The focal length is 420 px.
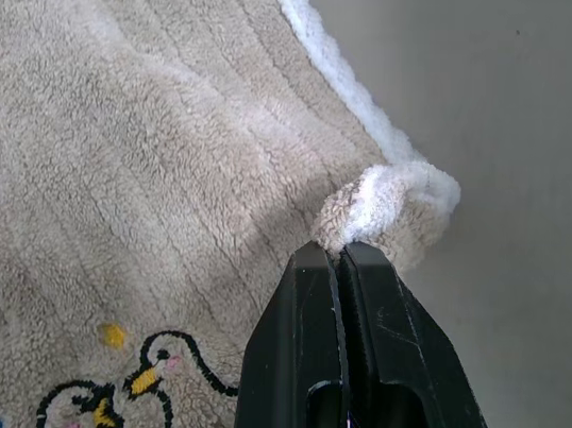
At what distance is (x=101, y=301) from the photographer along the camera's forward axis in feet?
0.34

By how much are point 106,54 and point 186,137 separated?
0.03 m

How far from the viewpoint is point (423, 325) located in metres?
0.07

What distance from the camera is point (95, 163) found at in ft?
0.36

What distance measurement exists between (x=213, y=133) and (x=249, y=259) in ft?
0.12

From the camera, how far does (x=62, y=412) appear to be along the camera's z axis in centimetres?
9.7

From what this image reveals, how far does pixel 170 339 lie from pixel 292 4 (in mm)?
100

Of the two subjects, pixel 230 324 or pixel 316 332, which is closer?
pixel 316 332

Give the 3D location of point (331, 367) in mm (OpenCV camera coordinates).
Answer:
(7, 23, 62)

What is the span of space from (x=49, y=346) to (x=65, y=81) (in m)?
0.07

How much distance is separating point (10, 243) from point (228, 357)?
0.06m

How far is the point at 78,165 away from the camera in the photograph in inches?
4.38

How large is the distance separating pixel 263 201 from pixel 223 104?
0.03 metres

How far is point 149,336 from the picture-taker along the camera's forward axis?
10.3 cm

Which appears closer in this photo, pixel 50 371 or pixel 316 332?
pixel 316 332

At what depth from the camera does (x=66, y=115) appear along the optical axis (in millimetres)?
116

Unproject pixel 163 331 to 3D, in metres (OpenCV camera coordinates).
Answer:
(-0.030, 0.029, 0.104)

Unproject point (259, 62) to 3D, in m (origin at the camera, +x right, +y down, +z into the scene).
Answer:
(-0.008, -0.047, 0.130)

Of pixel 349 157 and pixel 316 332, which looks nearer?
pixel 316 332

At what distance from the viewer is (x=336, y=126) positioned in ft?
0.41

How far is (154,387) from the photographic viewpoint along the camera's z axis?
0.10 m
